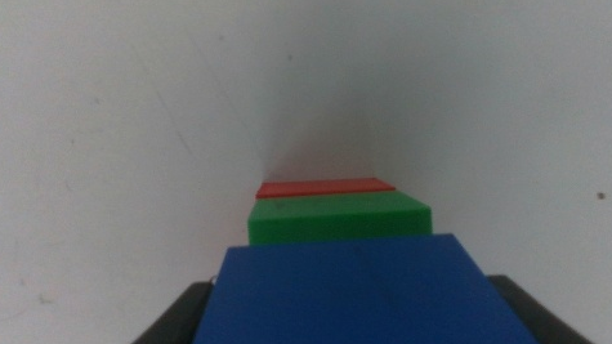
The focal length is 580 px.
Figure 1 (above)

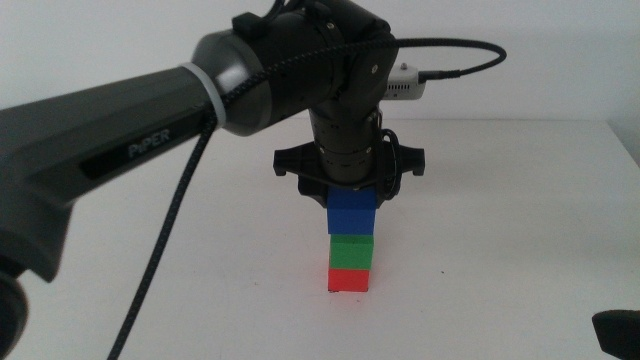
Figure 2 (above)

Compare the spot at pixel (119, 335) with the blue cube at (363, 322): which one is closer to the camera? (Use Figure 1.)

Looks like the blue cube at (363, 322).

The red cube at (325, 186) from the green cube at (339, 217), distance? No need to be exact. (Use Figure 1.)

They're about 8 centimeters apart.

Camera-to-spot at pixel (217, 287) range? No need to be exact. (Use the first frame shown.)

Roughly 13 centimeters.

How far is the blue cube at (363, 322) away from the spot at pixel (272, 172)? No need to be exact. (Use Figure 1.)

Approximately 14 centimeters.

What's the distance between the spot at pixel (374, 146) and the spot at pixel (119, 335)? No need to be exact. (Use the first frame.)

About 14 centimeters apart.

